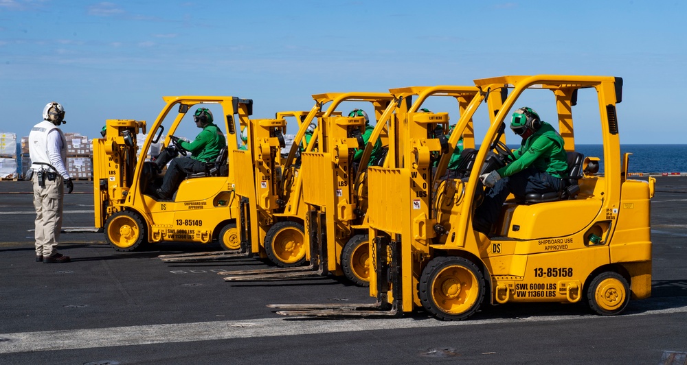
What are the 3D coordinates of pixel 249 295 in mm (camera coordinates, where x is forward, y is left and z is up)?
(9352, 1034, -1237)

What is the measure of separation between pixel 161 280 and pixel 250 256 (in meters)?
1.76

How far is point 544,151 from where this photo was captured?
800cm

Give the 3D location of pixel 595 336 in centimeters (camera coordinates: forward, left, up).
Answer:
(727, -214, -131)

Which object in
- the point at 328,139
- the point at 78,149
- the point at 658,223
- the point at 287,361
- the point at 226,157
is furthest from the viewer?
the point at 78,149

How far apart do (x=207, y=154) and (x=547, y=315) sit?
21.6ft

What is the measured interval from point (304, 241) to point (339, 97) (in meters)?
1.96

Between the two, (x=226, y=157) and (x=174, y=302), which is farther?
(x=226, y=157)

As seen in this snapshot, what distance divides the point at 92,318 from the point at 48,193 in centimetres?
379

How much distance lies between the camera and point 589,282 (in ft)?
26.6

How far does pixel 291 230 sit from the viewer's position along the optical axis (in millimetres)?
11289

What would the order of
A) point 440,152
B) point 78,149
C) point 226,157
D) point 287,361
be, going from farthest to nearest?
point 78,149
point 226,157
point 440,152
point 287,361

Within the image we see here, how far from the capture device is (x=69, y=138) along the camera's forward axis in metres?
32.6

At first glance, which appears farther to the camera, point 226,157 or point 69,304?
point 226,157

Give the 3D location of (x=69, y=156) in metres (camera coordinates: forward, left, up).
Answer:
(31.94, 10.23, 0.96)

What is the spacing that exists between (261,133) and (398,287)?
409cm

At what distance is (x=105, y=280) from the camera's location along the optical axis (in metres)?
10.4

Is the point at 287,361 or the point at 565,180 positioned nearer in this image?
the point at 287,361

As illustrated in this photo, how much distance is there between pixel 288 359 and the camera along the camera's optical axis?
21.4 ft

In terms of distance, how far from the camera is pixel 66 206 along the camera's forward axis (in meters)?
21.5

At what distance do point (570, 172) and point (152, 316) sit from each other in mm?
4276

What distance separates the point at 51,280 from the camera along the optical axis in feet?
33.9

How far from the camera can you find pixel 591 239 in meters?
7.98
